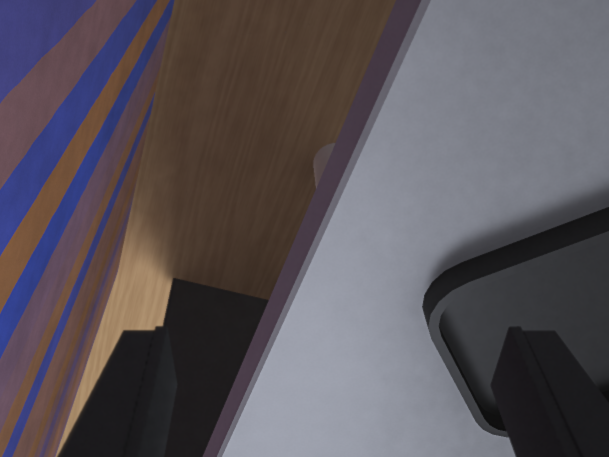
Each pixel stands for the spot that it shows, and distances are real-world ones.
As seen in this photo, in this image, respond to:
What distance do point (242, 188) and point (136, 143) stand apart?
0.30 metres

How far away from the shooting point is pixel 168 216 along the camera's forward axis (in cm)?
122.3

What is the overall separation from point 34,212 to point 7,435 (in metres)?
0.21

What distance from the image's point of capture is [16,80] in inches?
9.96

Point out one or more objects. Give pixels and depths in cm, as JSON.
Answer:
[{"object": "tray", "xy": [583, 298], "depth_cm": 23.7}]

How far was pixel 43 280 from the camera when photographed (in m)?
0.44

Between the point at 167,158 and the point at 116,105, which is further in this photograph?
the point at 167,158

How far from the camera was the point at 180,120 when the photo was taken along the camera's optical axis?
43.09 inches

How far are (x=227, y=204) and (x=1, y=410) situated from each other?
2.723 feet

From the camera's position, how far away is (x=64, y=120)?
369 millimetres

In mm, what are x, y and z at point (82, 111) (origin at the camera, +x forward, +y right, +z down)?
(421, -165, -87)

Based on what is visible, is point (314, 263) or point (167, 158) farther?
point (167, 158)

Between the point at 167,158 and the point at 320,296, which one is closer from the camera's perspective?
the point at 320,296

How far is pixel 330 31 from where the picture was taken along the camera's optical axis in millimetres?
1011

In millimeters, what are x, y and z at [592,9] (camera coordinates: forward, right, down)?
(173, 84, -64)

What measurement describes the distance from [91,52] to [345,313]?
0.28 metres

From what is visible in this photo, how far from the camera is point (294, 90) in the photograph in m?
1.07

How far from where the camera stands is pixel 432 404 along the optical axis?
10.98 inches
